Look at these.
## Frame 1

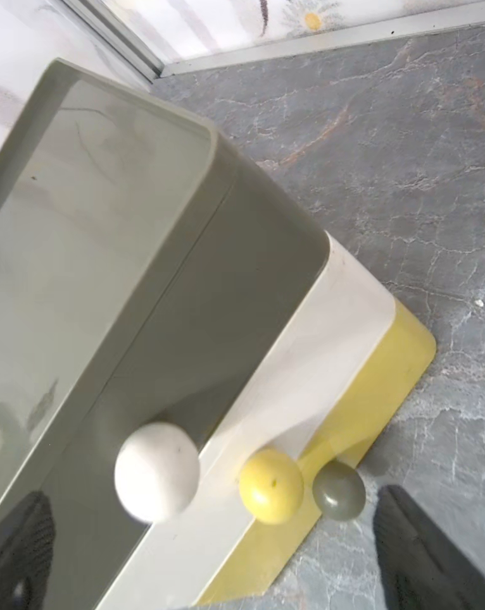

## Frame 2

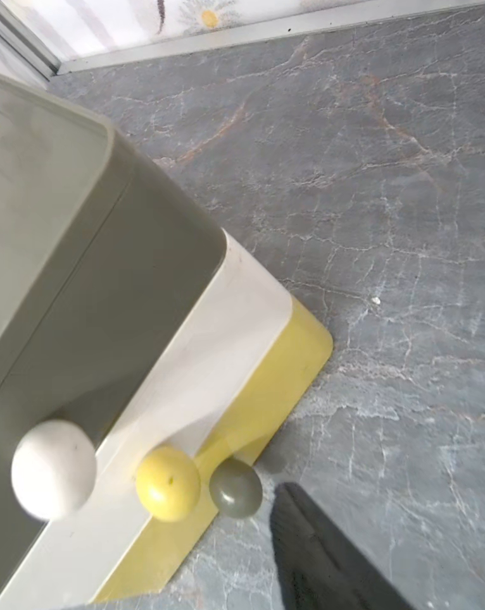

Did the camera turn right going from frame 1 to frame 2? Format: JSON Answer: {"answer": "yes"}
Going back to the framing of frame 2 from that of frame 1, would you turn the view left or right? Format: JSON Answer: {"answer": "right"}
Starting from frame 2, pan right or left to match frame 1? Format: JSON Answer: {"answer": "left"}
